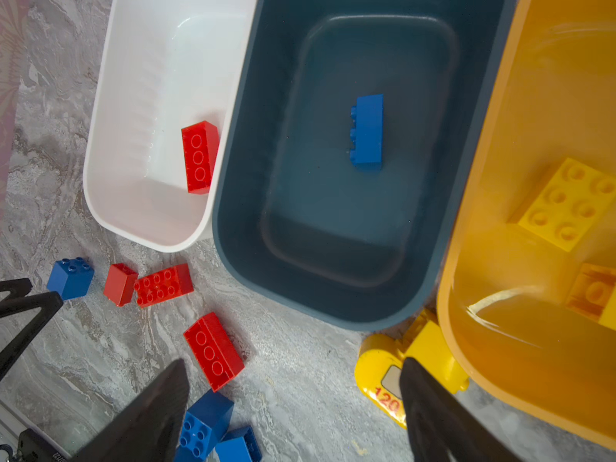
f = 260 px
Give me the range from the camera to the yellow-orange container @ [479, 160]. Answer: Depth: 151 millimeters.
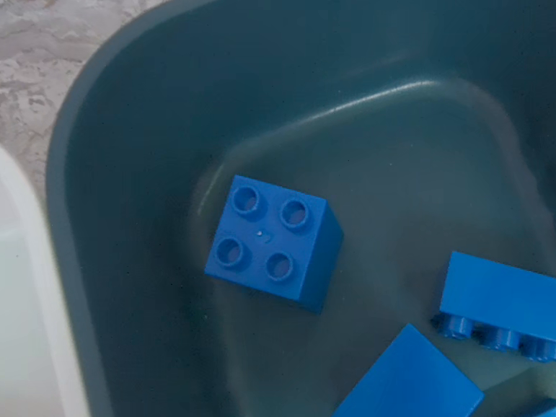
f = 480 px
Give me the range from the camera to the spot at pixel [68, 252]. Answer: Depth: 142 millimeters.
